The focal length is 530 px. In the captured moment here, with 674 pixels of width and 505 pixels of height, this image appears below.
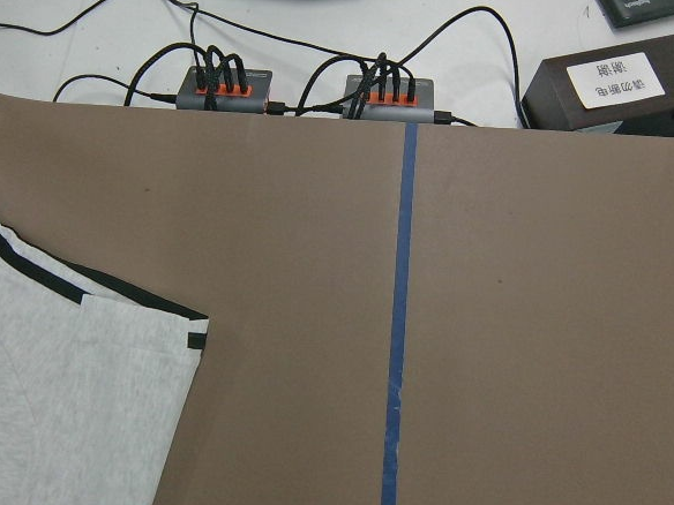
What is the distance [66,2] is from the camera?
645 mm

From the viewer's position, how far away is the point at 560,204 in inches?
16.97

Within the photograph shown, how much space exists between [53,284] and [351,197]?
0.245 m

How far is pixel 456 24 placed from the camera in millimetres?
620

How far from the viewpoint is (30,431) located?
1.254 ft

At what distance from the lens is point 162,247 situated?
1.405 ft

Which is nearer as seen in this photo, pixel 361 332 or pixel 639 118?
pixel 361 332

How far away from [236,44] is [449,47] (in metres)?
0.245

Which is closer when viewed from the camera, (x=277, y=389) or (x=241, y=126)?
(x=277, y=389)

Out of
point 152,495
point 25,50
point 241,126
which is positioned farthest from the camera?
point 25,50

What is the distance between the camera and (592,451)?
370mm

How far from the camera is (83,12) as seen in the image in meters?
0.639

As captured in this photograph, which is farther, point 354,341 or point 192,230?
point 192,230

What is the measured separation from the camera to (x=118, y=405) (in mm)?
370

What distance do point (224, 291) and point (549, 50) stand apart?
459 millimetres

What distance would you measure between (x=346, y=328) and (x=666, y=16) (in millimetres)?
531

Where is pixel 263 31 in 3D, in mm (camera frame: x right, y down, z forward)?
(-85, -258, 622)

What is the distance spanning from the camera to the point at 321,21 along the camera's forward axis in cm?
62.5

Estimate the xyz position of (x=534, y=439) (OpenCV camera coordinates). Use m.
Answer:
(0.138, 0.131, 0.373)

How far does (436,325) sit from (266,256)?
14.3 cm

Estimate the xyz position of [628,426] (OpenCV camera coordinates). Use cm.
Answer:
(20.4, 12.2, 37.5)

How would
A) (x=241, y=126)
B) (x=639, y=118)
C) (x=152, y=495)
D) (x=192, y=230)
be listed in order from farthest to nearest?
(x=639, y=118) > (x=241, y=126) > (x=192, y=230) > (x=152, y=495)

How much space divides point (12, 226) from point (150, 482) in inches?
9.51
